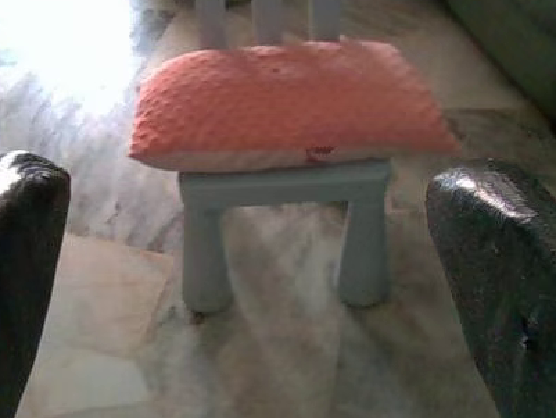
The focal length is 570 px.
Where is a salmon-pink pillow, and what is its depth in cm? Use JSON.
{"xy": [319, 102], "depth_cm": 76.2}
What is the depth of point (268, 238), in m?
1.050
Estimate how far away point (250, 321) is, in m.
0.928
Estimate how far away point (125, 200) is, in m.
1.150
